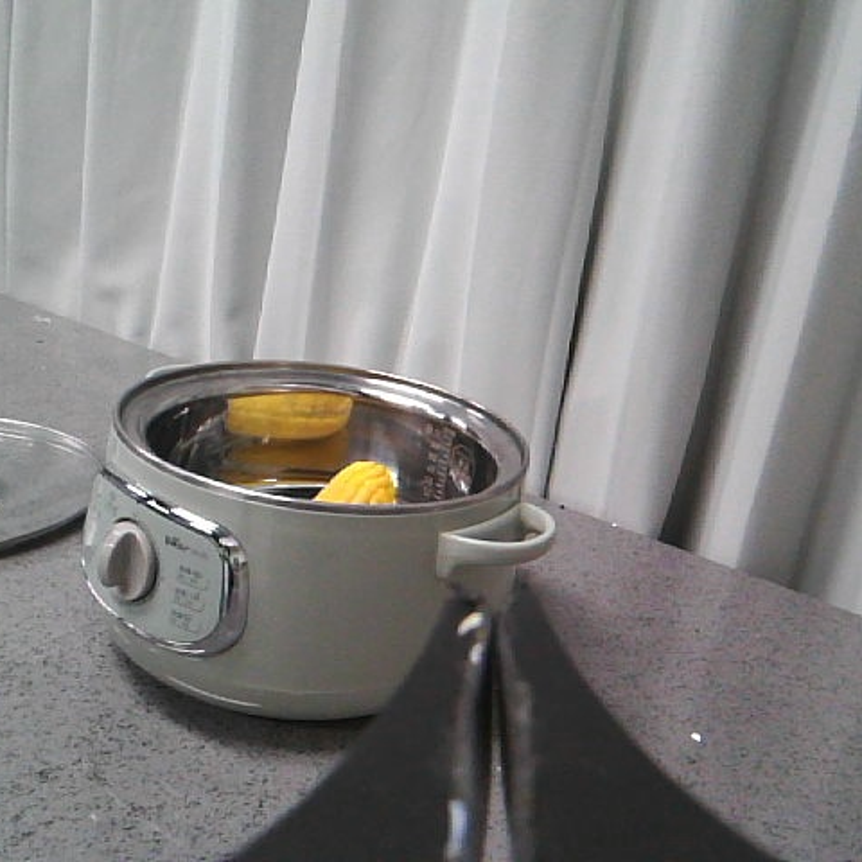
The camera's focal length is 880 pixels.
### Moving leftward in the image from the round knob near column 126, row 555, is the gripper heading toward or away from the corn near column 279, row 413?
a: away from
b: toward
a

### Suppose the picture is rotated 270 degrees clockwise. Is the corn then in the bottom or top half?
a: top
b: bottom
b

